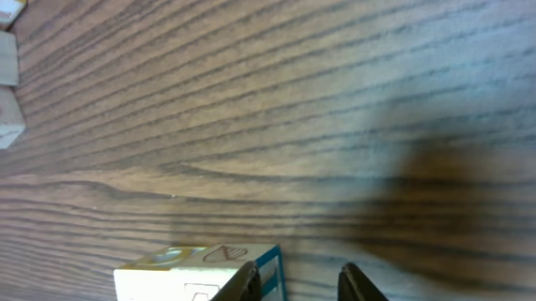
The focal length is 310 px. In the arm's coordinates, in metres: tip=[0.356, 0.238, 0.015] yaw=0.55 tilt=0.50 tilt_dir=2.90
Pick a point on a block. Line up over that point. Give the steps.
Block: pixel (167, 282)
Where the gripper would land: (319, 253)
Offset right in the picture ~ -0.048 m
Offset up in the picture ~ -0.008 m
Picture right, in the arm's axes = (cos(yaw), sin(yaw)) = (cos(0.55), sin(0.55)) = (0.853, 0.523)
Picture up, in the arm's axes = (-sin(yaw), cos(yaw)) = (-0.523, 0.853)
Move = offset right * picture right + offset up * picture up = -0.048 * (0.853, 0.523) + (-0.008) * (-0.523, 0.853) = (-0.037, -0.032) m
Target = tip + move = (0.356, 0.238) + (-0.037, -0.032) = (0.319, 0.206) m
Length of the move = sqrt((-0.037)**2 + (-0.032)**2) = 0.049 m
Lined up before moving (within 0.02 m)? 0.049 >= 0.02, so no
